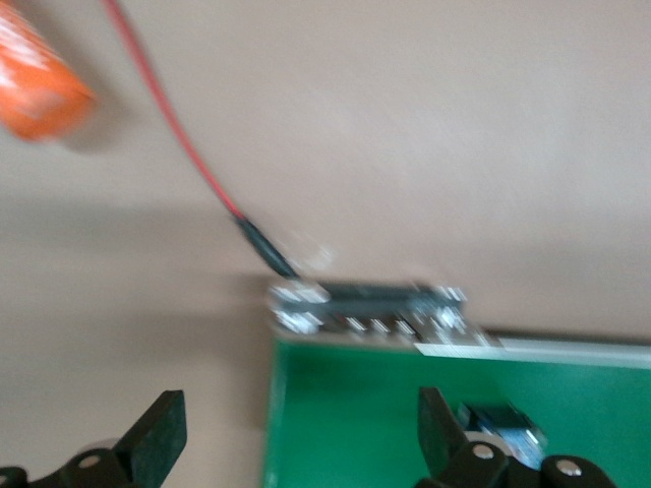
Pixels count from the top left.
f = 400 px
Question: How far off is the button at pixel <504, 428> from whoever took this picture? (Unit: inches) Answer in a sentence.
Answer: The button at pixel <504, 428> appears at a camera distance of 8.6 in.

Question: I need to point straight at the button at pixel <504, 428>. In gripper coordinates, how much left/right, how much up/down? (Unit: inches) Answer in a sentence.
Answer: In the gripper's own frame, pointing the fingers straight at the button at pixel <504, 428> calls for a shift of 4.2 in to the right and 1.7 in down.

